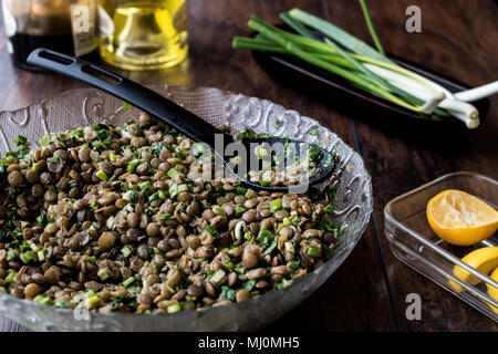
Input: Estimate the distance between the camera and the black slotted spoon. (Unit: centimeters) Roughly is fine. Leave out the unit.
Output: 83
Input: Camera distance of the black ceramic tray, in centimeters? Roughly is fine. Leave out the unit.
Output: 96
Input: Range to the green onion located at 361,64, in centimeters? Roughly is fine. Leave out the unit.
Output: 98
